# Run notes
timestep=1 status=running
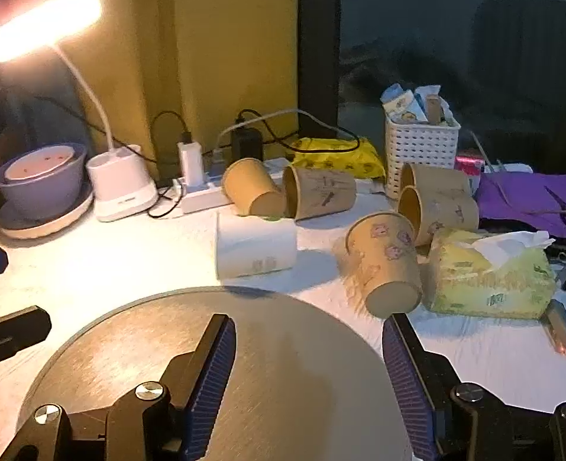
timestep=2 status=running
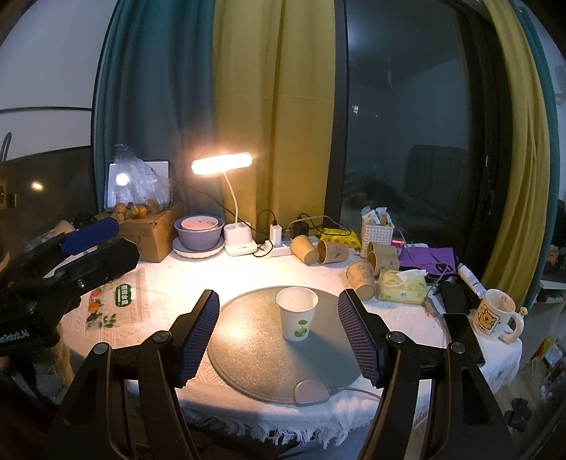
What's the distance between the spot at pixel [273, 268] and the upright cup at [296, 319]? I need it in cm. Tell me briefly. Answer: About 29 centimeters apart.
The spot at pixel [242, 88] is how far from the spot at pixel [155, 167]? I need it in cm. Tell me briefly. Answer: About 40 centimeters.
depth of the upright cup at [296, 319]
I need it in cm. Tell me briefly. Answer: Roughly 34 centimeters.
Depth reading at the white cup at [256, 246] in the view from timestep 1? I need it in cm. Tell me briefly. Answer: Close to 36 centimeters.
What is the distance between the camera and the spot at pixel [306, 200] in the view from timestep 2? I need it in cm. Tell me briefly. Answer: About 73 centimeters.
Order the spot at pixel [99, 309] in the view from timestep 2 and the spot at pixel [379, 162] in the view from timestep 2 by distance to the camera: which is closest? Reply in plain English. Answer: The spot at pixel [99, 309] in the view from timestep 2, by the look of it.
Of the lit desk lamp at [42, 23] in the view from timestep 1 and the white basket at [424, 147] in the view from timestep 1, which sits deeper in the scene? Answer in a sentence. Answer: The white basket is further.
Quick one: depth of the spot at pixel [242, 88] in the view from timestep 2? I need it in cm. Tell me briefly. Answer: Roughly 55 centimeters.
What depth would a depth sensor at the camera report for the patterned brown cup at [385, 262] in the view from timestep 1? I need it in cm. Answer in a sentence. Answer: I'd say 31 centimeters.
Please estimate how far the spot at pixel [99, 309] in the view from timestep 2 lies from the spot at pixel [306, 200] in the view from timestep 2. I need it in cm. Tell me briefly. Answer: Straight line: 68 centimeters.
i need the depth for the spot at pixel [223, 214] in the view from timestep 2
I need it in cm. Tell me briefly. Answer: Estimated at 74 centimeters.
